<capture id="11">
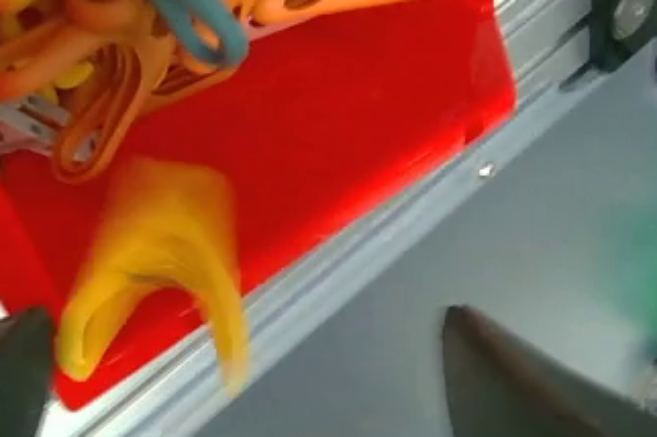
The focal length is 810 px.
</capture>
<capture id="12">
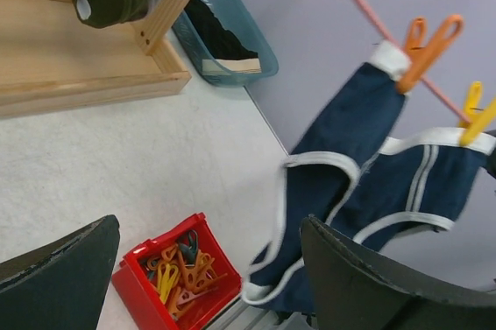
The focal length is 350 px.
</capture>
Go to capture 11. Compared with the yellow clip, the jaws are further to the right in the image.
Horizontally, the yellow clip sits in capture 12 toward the right.
